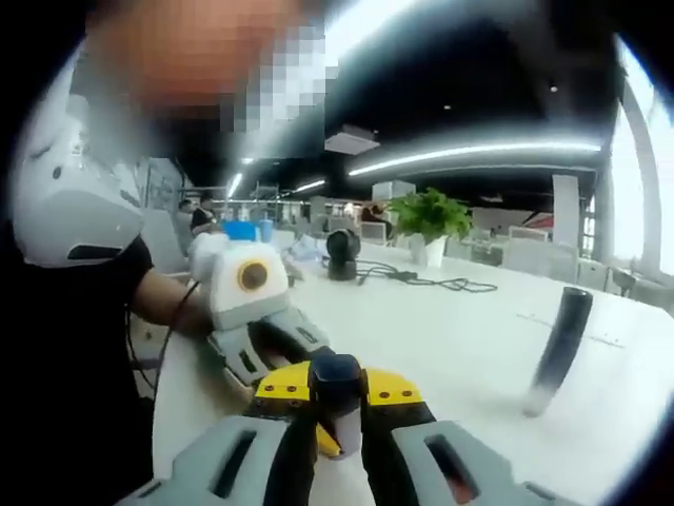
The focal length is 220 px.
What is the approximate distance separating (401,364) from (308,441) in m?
0.215

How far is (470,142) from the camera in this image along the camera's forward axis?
3.056 meters

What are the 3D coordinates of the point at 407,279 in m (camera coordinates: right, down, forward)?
(0.174, 0.058, 0.640)

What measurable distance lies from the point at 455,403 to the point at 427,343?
0.421 ft

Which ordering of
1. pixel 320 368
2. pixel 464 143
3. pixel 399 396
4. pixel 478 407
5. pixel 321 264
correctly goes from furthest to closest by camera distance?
pixel 464 143 → pixel 321 264 → pixel 478 407 → pixel 320 368 → pixel 399 396

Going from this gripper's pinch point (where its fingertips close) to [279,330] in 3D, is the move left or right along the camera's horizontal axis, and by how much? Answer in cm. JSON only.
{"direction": "left", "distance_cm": 6.7}

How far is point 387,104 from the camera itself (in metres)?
2.643

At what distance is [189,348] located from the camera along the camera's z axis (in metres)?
0.221

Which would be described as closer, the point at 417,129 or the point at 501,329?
the point at 501,329

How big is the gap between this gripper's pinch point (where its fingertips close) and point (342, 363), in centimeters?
2.8

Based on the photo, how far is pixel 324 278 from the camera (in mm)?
623

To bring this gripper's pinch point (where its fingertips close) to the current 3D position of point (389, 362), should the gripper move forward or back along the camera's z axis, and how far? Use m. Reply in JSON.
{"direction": "forward", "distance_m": 0.121}

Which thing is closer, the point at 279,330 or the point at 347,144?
the point at 279,330

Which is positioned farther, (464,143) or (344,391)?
(464,143)

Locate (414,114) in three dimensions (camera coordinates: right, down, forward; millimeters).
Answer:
(1012, -2217, 2770)

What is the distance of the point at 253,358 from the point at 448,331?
0.297 meters

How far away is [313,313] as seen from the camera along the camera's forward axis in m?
0.387

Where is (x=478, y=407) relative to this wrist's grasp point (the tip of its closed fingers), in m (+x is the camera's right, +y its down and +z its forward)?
(0.114, 0.085, 0.024)

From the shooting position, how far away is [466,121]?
258.7cm

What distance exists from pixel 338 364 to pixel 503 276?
0.874m

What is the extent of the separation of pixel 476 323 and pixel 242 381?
0.376m

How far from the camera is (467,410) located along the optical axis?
152 millimetres

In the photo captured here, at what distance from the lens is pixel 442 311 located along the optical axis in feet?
1.339

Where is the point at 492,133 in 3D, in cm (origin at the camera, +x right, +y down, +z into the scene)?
(235.3, -206.7, 264.3)

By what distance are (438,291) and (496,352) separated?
0.304 m

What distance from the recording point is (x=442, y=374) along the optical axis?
0.707ft

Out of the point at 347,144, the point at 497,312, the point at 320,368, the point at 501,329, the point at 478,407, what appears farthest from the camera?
the point at 347,144
